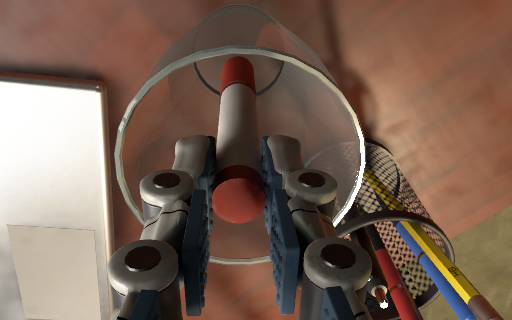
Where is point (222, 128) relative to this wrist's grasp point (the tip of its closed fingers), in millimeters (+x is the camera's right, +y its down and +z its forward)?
(-8, -22, 28)

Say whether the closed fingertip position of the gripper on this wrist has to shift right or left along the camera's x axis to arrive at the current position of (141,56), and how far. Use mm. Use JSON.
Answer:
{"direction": "left", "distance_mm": 68}

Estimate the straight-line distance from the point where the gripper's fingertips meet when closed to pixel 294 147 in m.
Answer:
0.02

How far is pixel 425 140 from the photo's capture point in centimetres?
31.6

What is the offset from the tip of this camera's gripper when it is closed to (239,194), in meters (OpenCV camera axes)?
(0.000, 0.001, -0.006)

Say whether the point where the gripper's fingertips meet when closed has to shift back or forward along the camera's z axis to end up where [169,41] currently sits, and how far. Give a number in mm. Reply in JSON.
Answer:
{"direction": "forward", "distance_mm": 134}

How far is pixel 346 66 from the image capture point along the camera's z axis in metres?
0.29

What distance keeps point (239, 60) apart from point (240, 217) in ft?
0.41

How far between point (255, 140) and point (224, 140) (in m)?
0.01

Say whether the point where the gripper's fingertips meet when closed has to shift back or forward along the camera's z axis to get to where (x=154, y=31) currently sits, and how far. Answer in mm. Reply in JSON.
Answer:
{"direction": "forward", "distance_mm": 131}

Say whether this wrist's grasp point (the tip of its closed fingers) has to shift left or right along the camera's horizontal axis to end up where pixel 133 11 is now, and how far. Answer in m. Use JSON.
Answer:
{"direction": "left", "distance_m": 0.070}

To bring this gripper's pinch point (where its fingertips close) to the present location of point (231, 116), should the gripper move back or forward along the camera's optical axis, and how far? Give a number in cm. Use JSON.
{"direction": "forward", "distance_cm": 3.3}

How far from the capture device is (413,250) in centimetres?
26.1

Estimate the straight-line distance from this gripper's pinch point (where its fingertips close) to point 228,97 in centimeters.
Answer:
6.6

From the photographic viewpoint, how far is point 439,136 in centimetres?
31.5

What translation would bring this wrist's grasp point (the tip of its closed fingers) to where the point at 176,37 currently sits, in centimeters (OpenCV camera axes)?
(-4.5, -8.7, 13.3)

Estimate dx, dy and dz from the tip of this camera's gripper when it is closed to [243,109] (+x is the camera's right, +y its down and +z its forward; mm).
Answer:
(0, -31, 39)

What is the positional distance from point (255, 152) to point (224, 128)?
22mm

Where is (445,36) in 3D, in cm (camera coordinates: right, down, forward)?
(12.3, -8.0, 27.9)

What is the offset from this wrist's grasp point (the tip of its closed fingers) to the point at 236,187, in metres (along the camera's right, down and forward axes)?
(0.000, -0.001, -0.007)
